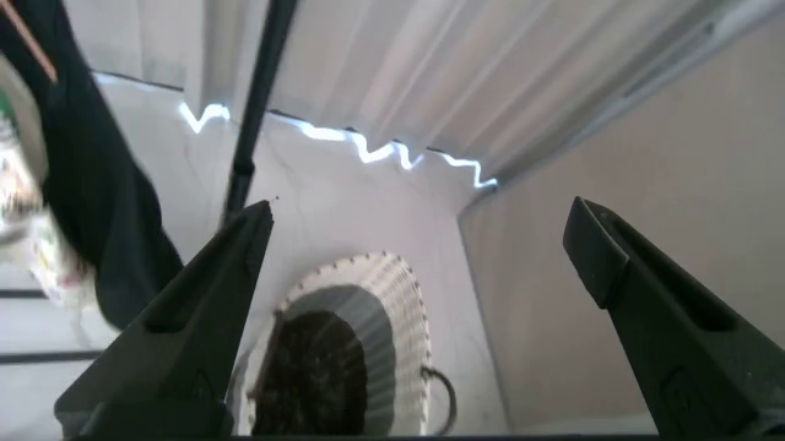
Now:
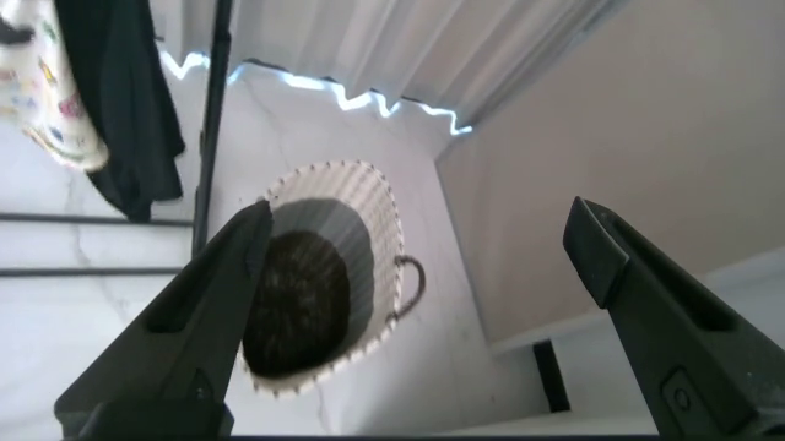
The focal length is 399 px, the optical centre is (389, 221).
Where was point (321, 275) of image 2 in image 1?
[336, 352]
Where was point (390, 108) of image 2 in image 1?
[413, 160]
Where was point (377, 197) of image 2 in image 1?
[401, 288]
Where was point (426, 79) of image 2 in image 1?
[452, 133]
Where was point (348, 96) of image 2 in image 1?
[370, 148]
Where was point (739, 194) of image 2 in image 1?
out of view
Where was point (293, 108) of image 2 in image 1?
[313, 162]
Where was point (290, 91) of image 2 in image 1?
[309, 143]
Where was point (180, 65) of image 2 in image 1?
[198, 118]
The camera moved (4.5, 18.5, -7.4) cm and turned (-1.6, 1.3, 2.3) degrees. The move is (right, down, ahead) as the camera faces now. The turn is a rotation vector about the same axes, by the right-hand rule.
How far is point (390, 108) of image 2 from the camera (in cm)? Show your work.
In image 1: (413, 160)
Lens distortion: small
Without the rotation = (413, 160) rotated by (1.6, -1.3, -2.3) degrees = (401, 148)
Shift in y = 148 - 108 = 40 px
Pixels from centre = 148 - 221 = -73 px
Depth = (focal length * move down - pixels from centre * move ahead) / shift = (399 * 18.5 - (-73) * (-7.4)) / 40 = (7381.5 - 540.2) / 40 = 6841.3 / 40 = 171.0 cm
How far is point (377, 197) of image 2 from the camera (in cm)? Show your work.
In image 1: (401, 288)
Lens distortion: small
Without the rotation = (401, 288) rotated by (1.6, -1.3, -2.3) degrees = (394, 276)
Shift in y = 276 - 197 = 79 px
Pixels from centre = 276 - 221 = 55 px
Depth = (focal length * move down - pixels from centre * move ahead) / shift = (399 * 18.5 - 55 * (-7.4)) / 79 = (7381.5 - (-407)) / 79 = 7788.5 / 79 = 98.6 cm
